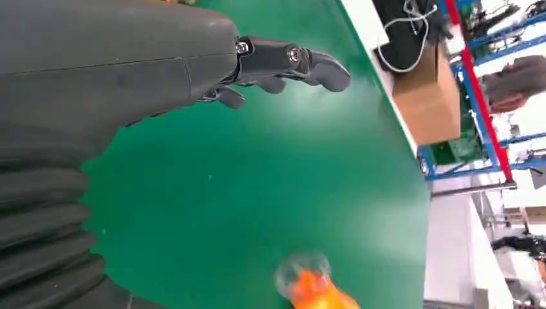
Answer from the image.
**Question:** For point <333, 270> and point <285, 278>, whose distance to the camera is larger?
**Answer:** Point <333, 270> lies farther out.

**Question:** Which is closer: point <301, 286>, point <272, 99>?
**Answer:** point <301, 286>

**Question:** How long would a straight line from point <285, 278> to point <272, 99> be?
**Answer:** I get 0.231 m.

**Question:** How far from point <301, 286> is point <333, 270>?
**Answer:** I'd say 0.104 m.

